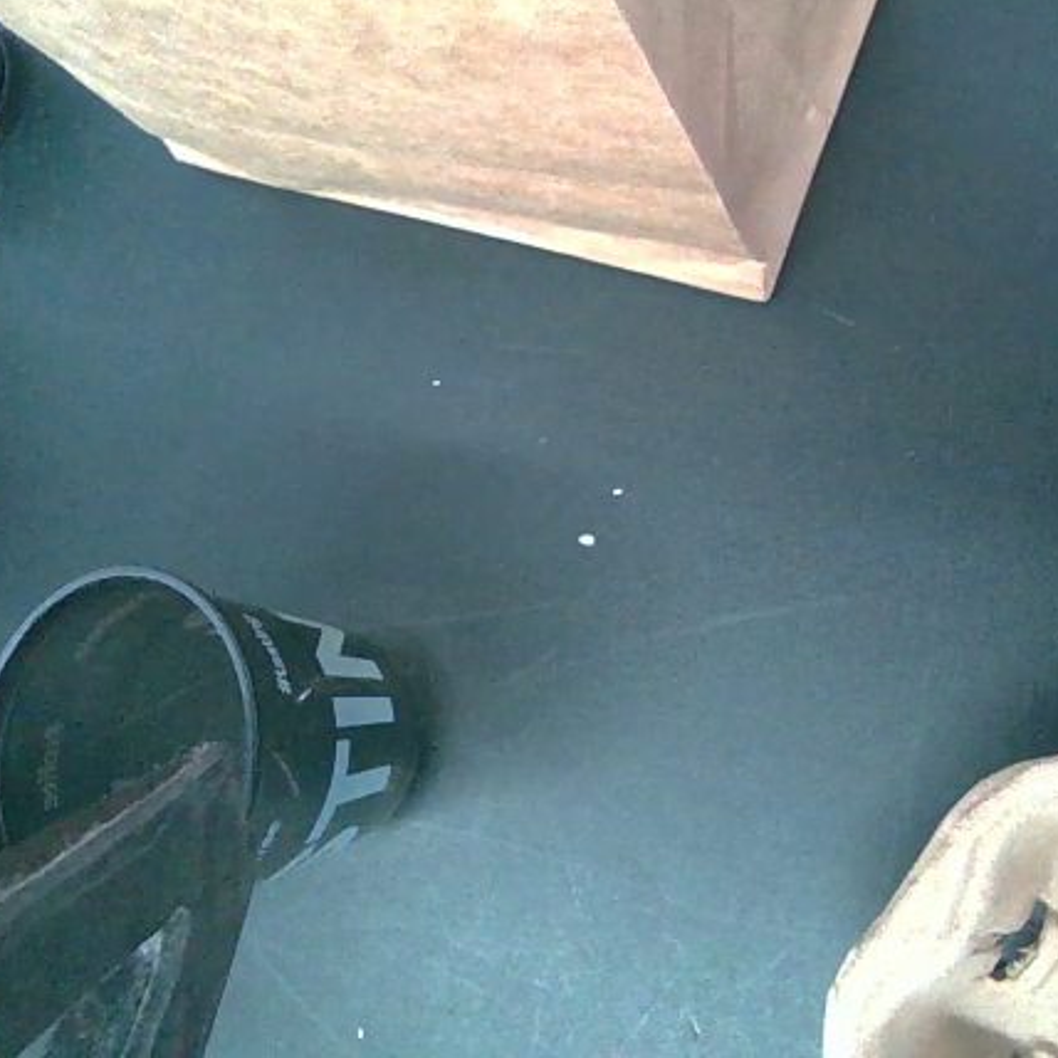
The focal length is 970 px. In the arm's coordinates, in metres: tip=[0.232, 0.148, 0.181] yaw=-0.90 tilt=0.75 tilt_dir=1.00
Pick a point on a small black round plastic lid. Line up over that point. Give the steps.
Small black round plastic lid: at (119, 676)
Spot straight below the gripper: (886, 743)
Offset right in the picture ≈ -0.199 m
Offset up in the picture ≈ 0.018 m
Picture right, in the arm's axes = (cos(yaw), sin(yaw)) = (cos(-0.90), sin(-0.90)) = (0.622, -0.783)
Picture up, in the arm's axes = (-sin(yaw), cos(yaw)) = (0.783, 0.622)
Move = offset right × picture right + offset up × picture up = -0.199 × (0.622, -0.783) + 0.018 × (0.783, 0.622) = (-0.110, 0.167) m
Goal = tip + move = (0.232, 0.148) + (-0.110, 0.167) = (0.122, 0.315) m
Length of the move = √((-0.110)² + 0.167²) = 0.200 m
Lined up before moving (within 0.02 m)? 0.200 ≥ 0.02, so no
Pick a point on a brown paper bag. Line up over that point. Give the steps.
Brown paper bag: at (582, 63)
Spot straight below the gripper: (886, 743)
Offset right in the picture ≈ -0.041 m
Offset up in the picture ≈ 0.137 m
Picture right, in the arm's axes = (cos(yaw), sin(yaw)) = (cos(-0.90), sin(-0.90)) = (0.622, -0.783)
Picture up, in the arm's axes = (-sin(yaw), cos(yaw)) = (0.783, 0.622)
Move = offset right × picture right + offset up × picture up = -0.041 × (0.622, -0.783) + 0.137 × (0.783, 0.622) = (0.082, 0.117) m
Goal = tip + move = (0.232, 0.148) + (0.082, 0.117) = (0.314, 0.265) m
Length of the move = √(0.082² + 0.117²) = 0.143 m
Lined up before moving (within 0.02 m)? 0.143 ≥ 0.02, so no
